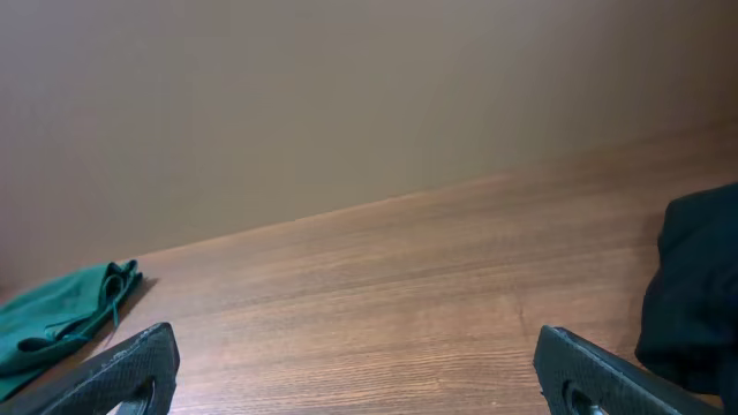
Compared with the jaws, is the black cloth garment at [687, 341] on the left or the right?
right
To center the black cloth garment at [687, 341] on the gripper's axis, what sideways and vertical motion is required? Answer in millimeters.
right: 198 and down: 99
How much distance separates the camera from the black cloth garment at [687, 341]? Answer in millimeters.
228
